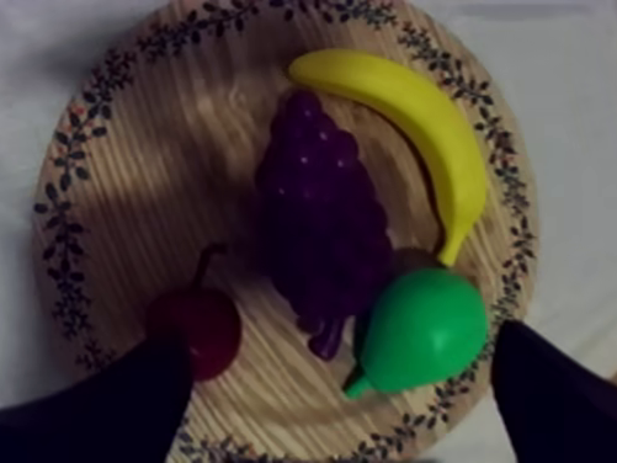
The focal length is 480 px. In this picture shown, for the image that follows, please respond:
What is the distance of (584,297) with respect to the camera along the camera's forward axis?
13.11 inches

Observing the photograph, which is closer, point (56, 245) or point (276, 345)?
point (56, 245)

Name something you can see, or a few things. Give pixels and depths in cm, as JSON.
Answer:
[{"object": "wooden board", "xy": [161, 160], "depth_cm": 23.5}]

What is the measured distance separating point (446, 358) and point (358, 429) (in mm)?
82

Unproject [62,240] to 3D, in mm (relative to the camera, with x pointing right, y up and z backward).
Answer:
(-124, -4, -217)

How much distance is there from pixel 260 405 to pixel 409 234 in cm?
13.2

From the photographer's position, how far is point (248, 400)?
25.3 cm

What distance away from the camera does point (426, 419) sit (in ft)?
0.93

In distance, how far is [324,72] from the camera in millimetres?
237

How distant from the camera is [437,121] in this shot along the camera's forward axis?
0.24 metres

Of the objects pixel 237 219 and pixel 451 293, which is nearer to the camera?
pixel 451 293

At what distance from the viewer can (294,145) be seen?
0.726ft

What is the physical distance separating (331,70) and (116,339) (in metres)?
0.18

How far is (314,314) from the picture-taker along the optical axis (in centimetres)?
22.5

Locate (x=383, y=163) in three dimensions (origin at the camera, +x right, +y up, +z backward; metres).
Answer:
(0.043, 0.039, -0.272)

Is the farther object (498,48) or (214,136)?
(498,48)

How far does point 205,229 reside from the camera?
0.24 metres

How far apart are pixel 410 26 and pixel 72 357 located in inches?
10.47
